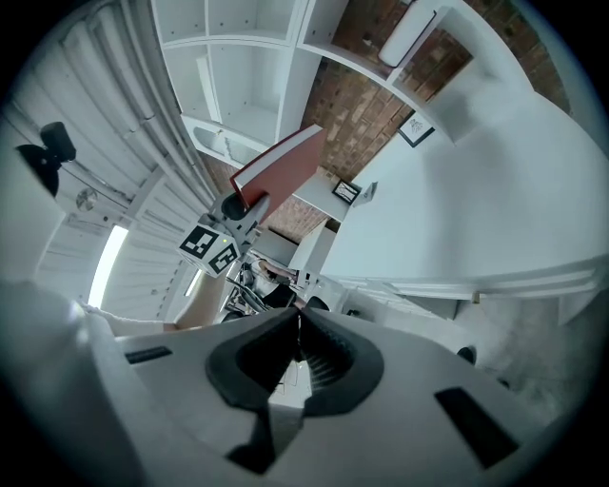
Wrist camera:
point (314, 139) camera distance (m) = 0.276
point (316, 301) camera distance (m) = 1.378
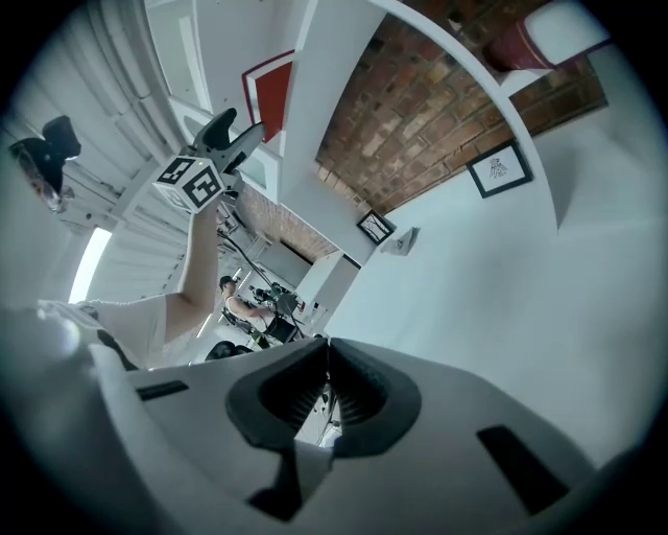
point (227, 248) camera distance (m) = 3.953
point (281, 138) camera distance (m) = 0.342
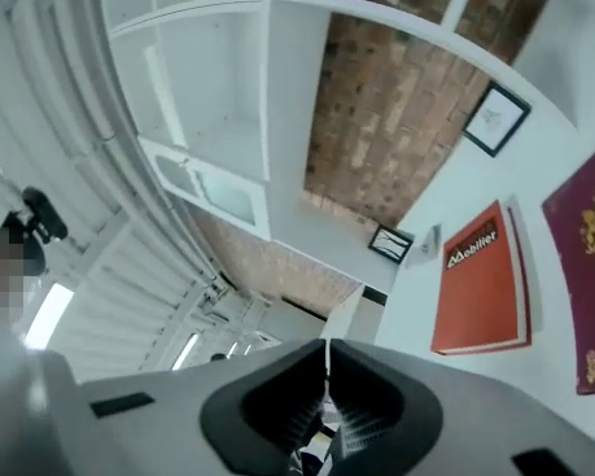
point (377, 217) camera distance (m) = 0.833
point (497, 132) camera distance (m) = 0.284
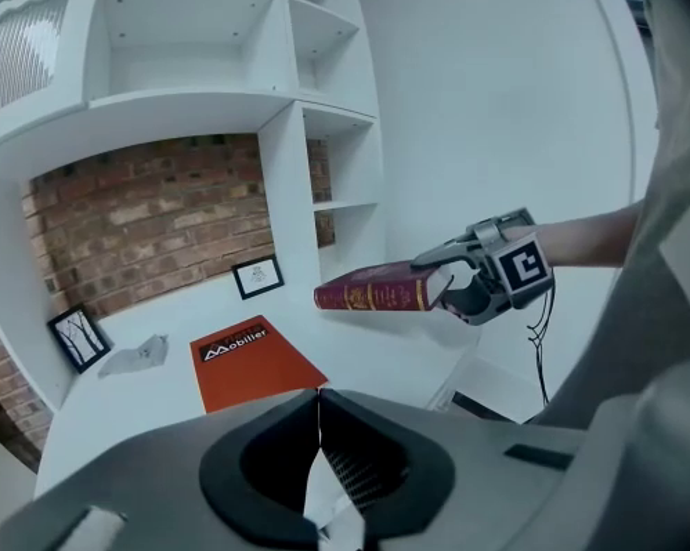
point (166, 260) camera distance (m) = 0.501
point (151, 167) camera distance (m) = 0.411
